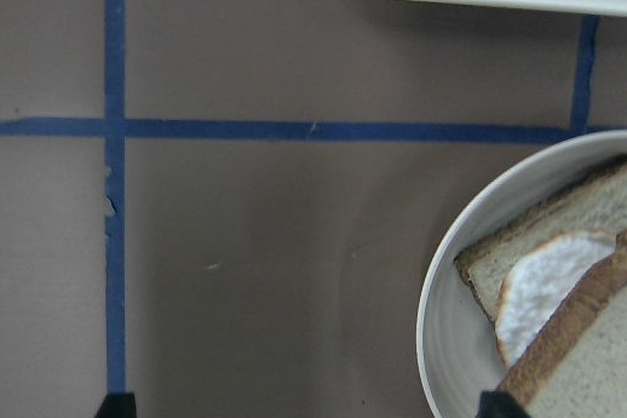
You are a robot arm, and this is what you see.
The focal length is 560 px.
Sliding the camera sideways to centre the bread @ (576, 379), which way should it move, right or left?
right
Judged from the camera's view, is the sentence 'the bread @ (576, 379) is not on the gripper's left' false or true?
true
